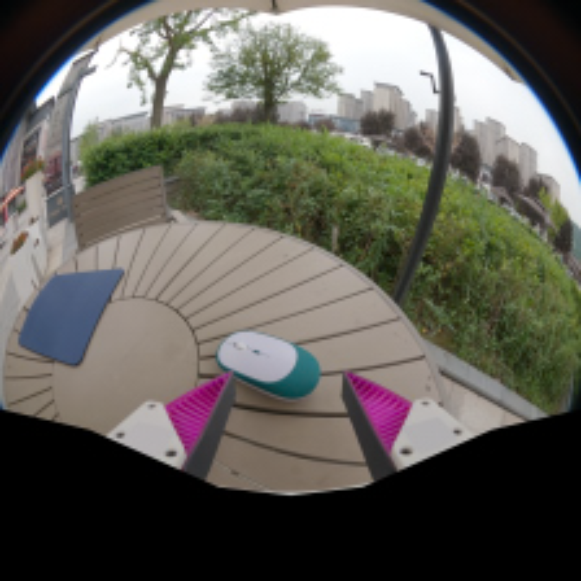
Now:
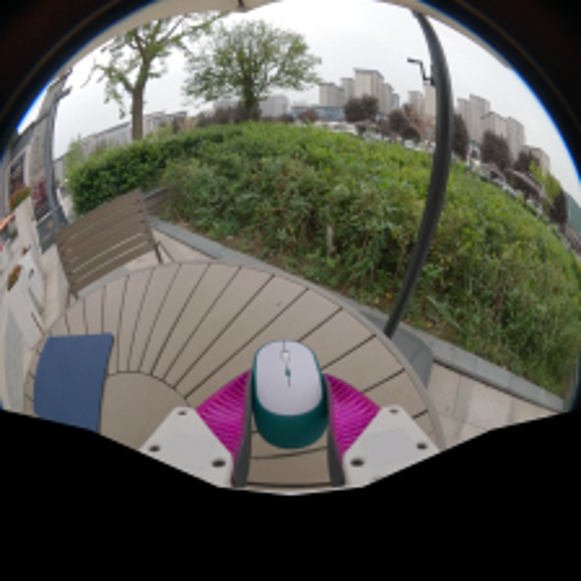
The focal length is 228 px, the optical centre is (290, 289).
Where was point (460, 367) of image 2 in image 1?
[452, 374]
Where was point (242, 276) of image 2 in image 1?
[255, 234]
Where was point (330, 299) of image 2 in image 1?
[333, 259]
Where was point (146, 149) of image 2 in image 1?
[164, 137]
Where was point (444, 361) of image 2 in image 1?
[437, 367]
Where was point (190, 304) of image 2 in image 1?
[203, 250]
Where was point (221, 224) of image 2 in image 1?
[230, 216]
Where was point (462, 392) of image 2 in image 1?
[454, 399]
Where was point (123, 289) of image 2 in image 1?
[138, 238]
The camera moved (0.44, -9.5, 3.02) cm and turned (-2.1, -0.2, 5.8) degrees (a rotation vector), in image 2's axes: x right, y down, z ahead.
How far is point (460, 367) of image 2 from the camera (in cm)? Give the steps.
Same point in image 1: (452, 374)
Lens distortion: too large to triangulate
Depth by eye ≈ 102.3 cm
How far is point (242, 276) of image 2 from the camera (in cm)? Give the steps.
Same point in image 1: (255, 234)
Lens distortion: small
Corrected for the turn = (255, 234) rotated by (2.1, 0.2, -5.8) degrees = (250, 229)
Shift in y = 229 − 276 = -47 px
Pixels from centre = 229 − 289 = -60 px
Depth = (focal length × move down − pixels from centre × move ahead) / shift = (228 × (-9.5) − (-60) × 3.02) / (-47) = (-2166 − (-181.2)) / (-47) = -1984.8 / (-47) = 42.2 cm
